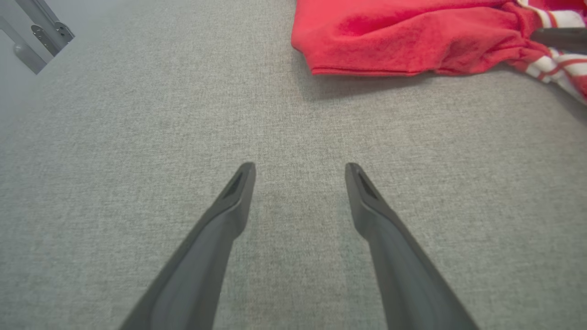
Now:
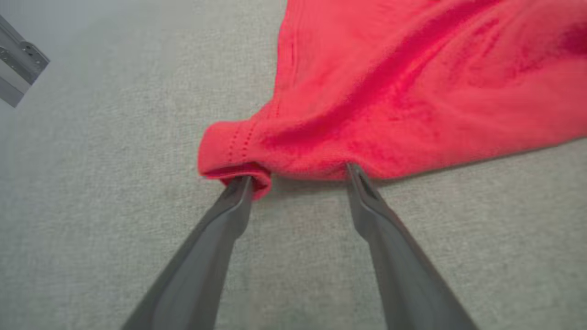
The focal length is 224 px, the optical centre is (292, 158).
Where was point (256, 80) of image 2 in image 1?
[250, 46]
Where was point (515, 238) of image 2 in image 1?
[455, 178]
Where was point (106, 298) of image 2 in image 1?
[99, 195]
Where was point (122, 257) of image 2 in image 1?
[117, 167]
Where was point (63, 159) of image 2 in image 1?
[81, 97]
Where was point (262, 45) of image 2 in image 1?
[260, 21]
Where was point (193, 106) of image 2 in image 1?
[194, 62]
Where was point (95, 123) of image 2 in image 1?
[112, 72]
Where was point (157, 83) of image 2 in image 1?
[168, 45]
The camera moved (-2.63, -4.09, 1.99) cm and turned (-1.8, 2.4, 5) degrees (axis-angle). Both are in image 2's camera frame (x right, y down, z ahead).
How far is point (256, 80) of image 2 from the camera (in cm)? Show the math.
Match in image 1: (250, 46)
Lens distortion: small
With the camera's turn undone = (250, 46) rotated by (1.8, -2.4, -5) degrees = (229, 41)
Shift in y = 41 - 80 = -39 px
Pixels from centre = 41 - 158 = -117 px
Depth = (focal length * move down - pixels from centre * move ahead) / shift = (224 * (-4.09) - (-117) * 1.99) / (-39) = (-916.16 - (-232.83)) / (-39) = -683.33 / (-39) = 17.5 cm
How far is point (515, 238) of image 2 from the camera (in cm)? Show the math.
Match in image 1: (455, 178)
Lens distortion: too large to triangulate
Estimated depth ≈ 10.7 cm
